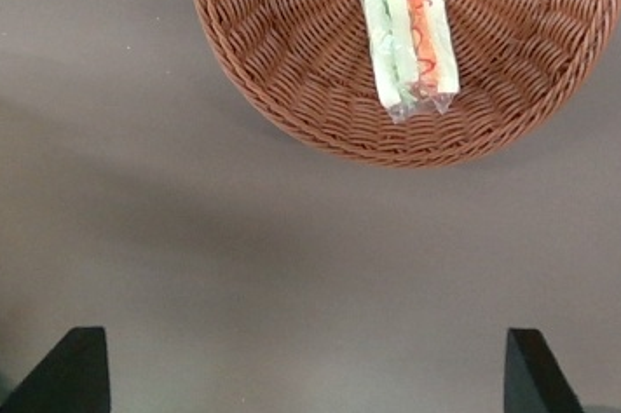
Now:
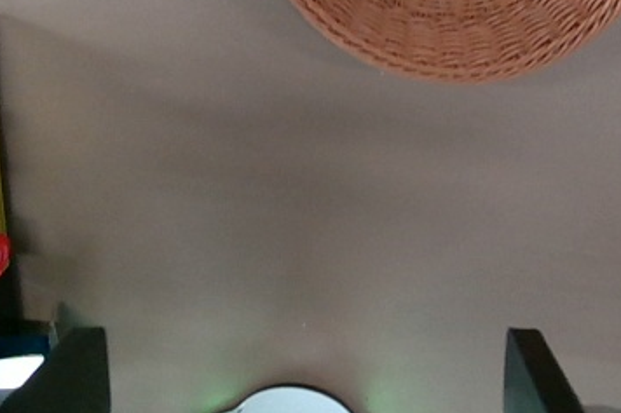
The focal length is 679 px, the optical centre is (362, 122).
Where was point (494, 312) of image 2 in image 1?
[438, 396]
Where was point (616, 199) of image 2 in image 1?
[562, 286]
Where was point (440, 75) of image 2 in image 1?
[379, 160]
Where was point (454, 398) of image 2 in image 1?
out of view
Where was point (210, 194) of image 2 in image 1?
[148, 263]
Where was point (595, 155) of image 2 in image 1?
[541, 241]
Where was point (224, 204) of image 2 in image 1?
[162, 274]
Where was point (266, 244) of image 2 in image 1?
[205, 317]
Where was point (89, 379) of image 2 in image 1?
on the gripper
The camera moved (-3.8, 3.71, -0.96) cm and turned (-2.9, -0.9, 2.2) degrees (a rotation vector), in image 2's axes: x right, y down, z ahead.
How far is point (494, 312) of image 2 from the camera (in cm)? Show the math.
In image 1: (438, 396)
Lens distortion: small
Corrected for the turn = (438, 396) rotated by (2.9, 0.9, -2.2) degrees = (457, 354)
Parallax in y = 354 − 312 = 42 px
Pixels from centre = 354 − 122 = 232 px
Depth = (focal length × move down − pixels from centre × move ahead) ÷ parallax = (679 × 3.71 − 232 × (-0.96)) ÷ 42 = (2519.09 − (-222.72)) ÷ 42 = 2741.81 ÷ 42 = 65.3 cm
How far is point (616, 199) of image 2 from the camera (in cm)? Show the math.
In image 1: (562, 286)
Lens distortion: small
Corrected for the turn = (562, 286) rotated by (2.9, 0.9, -2.2) degrees = (577, 243)
Parallax in y = 243 − 199 = 44 px
Pixels from centre = 243 − 122 = 121 px
Depth = (focal length × move down − pixels from centre × move ahead) ÷ parallax = (679 × 3.71 − 121 × (-0.96)) ÷ 44 = (2519.09 − (-116.16)) ÷ 44 = 2635.25 ÷ 44 = 59.9 cm
